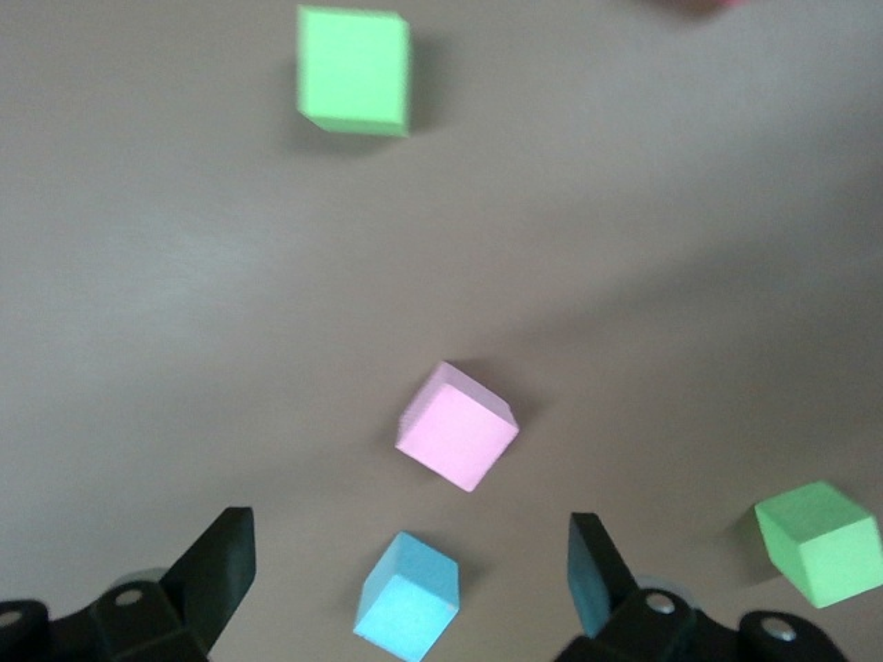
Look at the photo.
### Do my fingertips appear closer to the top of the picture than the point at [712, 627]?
Yes.

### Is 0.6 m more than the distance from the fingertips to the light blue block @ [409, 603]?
yes

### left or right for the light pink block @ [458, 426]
Right for the light pink block @ [458, 426].

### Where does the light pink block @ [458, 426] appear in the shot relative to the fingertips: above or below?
In the shot, the light pink block @ [458, 426] is above the fingertips.

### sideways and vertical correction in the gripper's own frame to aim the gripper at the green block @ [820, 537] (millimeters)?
Shift 293 mm to the right and 109 mm down.

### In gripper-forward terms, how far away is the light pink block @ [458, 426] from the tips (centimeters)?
Looks like 21.0 cm.

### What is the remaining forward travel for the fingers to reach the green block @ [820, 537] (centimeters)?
Approx. 22.8 cm.

